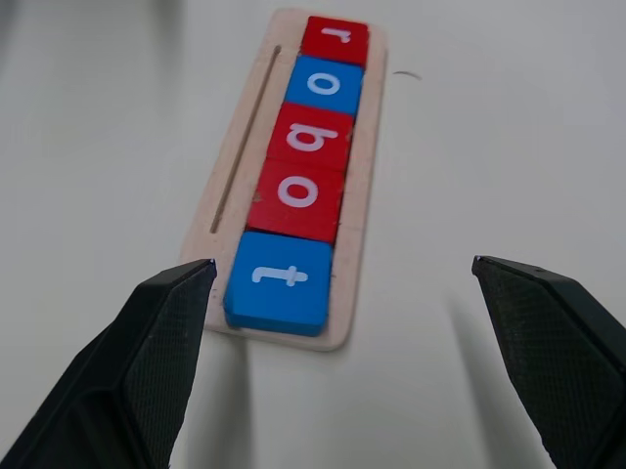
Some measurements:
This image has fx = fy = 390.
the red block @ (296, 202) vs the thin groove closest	red block
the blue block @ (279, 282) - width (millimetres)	32
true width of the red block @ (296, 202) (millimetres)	30
